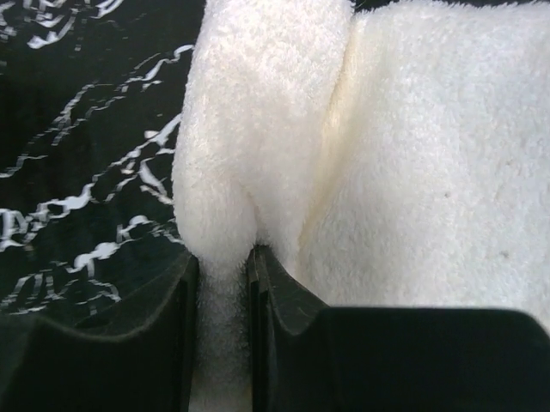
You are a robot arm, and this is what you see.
Is it the case that the spot at [114, 358] lies farther from the camera than the spot at [130, 88]? Answer in JSON. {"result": false}
between the spot at [120, 27] and the spot at [422, 154] which is further from camera
Answer in JSON. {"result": "spot at [120, 27]"}
Work out whether the spot at [155, 204] or the spot at [378, 285] is the more distant one. Answer in JSON. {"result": "spot at [155, 204]"}
